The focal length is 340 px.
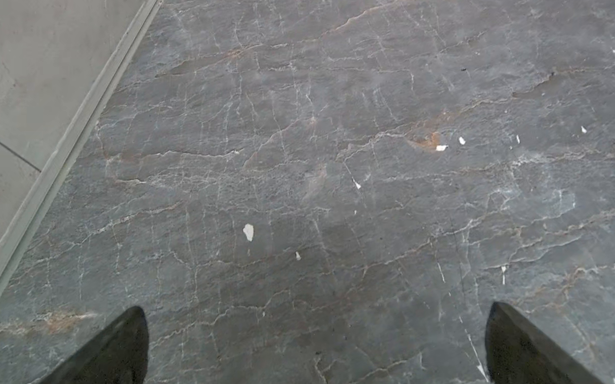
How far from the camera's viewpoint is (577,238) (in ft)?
0.59

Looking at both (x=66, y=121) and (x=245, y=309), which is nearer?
(x=245, y=309)

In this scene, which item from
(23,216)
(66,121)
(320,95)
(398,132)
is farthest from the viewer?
(66,121)

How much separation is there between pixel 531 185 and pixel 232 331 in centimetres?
18.5

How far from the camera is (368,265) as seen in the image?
19.3 centimetres

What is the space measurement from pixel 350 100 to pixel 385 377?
0.538ft

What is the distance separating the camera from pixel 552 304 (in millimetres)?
169

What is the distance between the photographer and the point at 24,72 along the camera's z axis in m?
0.30

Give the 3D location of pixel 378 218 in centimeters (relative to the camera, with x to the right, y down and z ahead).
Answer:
(4.3, 1.3, 20.4)

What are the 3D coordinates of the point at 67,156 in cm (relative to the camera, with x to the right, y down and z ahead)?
(-21.5, -3.1, 31.0)

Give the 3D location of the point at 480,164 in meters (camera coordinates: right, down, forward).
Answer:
(0.108, -0.017, 0.207)

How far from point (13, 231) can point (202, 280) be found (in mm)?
194

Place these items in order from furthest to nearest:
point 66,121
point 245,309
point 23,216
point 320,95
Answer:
point 66,121 → point 23,216 → point 320,95 → point 245,309

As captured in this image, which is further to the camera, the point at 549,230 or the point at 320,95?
the point at 320,95

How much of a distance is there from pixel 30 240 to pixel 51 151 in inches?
4.60

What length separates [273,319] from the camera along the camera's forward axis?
19.0 cm

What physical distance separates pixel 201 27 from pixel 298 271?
257 millimetres

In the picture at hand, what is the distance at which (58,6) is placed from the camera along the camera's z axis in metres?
0.32

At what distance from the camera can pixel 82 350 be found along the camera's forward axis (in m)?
0.08

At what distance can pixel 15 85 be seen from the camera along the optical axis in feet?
0.96

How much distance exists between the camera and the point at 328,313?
187 mm

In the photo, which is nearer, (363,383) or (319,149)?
(363,383)

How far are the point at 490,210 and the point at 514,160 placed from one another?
0.124ft
